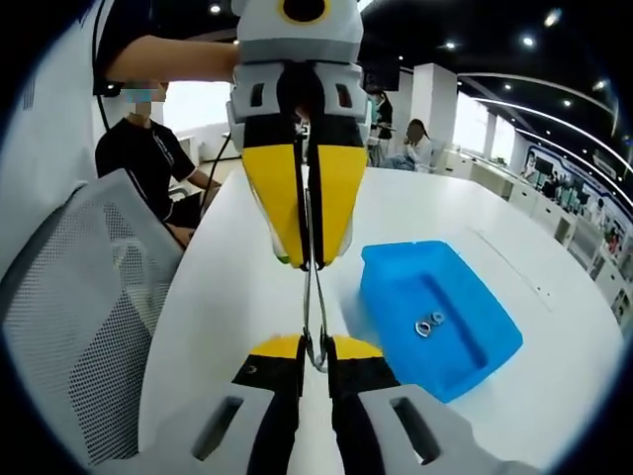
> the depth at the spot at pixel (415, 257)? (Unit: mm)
I'd estimate 237 mm.
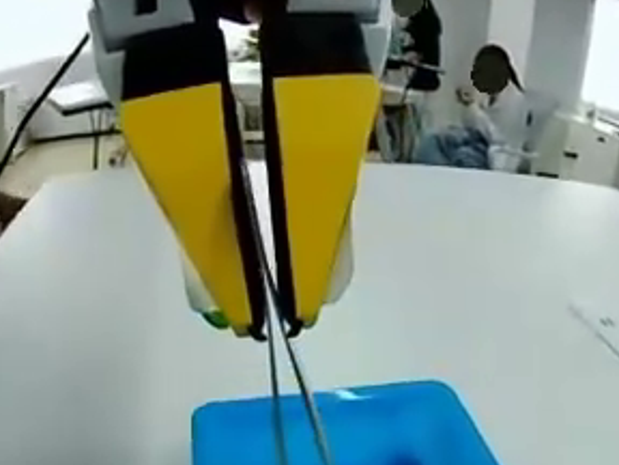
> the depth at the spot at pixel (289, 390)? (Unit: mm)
I'd estimate 265 mm.
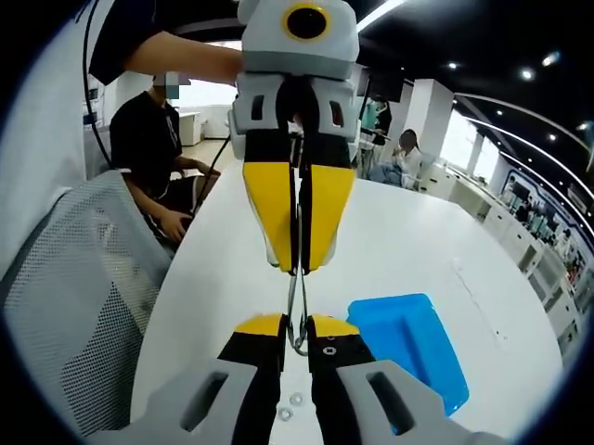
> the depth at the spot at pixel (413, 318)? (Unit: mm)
I'd estimate 216 mm.
